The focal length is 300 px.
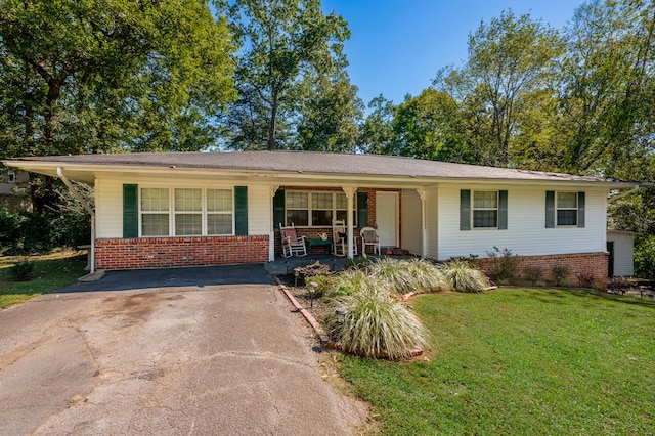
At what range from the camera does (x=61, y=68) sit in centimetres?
1441

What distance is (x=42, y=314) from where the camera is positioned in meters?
4.61

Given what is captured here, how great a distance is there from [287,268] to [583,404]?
232 inches

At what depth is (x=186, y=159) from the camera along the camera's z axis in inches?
301

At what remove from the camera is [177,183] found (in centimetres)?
792

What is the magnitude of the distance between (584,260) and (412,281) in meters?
8.06

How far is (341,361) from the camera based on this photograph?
336 cm

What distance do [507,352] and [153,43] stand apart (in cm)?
1888

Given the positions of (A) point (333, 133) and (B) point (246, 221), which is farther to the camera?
(A) point (333, 133)

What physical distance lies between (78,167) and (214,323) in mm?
4790

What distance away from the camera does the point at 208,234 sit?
27.0 feet

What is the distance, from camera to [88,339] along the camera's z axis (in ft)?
12.3

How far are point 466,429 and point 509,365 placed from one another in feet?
4.78

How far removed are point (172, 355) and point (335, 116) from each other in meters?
20.4

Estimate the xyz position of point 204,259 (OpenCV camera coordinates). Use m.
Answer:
(-3.36, 1.13, 8.17)

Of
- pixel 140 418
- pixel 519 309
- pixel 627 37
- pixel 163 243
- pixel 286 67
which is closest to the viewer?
pixel 140 418

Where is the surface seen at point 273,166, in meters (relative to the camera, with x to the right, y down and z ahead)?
(-1.39, -1.34, 7.76)

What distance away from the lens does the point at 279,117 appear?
75.0ft

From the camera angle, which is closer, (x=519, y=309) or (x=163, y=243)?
(x=519, y=309)

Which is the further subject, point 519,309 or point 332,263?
point 332,263

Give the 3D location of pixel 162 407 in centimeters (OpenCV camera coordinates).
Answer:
(-136, 156, 246)

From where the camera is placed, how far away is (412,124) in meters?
25.1

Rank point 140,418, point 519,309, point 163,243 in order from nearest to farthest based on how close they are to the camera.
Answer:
point 140,418 → point 519,309 → point 163,243
